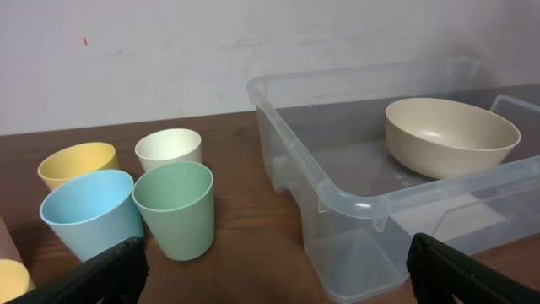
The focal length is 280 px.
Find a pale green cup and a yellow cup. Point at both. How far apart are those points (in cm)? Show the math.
Pale green cup: at (173, 189), depth ≈ 30.8 cm
Yellow cup: at (87, 157), depth ≈ 33.6 cm
Gap in the image plane ≈ 12.3 cm
Depth gap = 33.6 - 30.8 = 2.8 cm
Total distance = √(gap in the image plane² + depth gap²) = √(12.3² + 2.8²) = 12.6 cm
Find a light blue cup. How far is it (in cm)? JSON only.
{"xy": [89, 199], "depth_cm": 28.6}
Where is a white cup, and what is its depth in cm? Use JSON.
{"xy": [171, 146], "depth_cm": 36.5}
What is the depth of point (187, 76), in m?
0.558
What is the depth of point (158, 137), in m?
0.358
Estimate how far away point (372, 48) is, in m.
0.585
